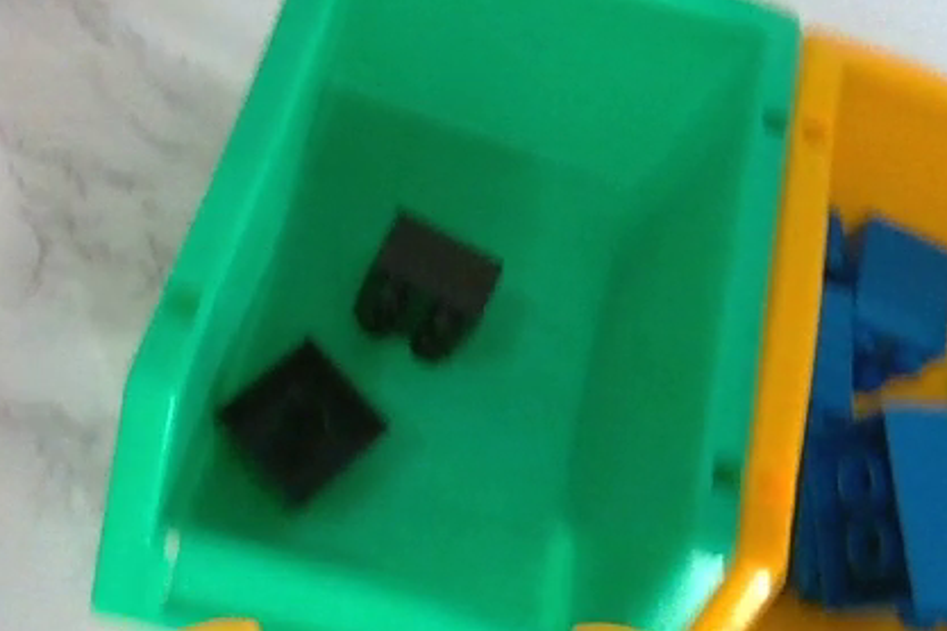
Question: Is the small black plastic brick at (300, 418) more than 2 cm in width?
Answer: yep

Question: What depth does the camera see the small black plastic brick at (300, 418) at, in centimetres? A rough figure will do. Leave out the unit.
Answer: 22

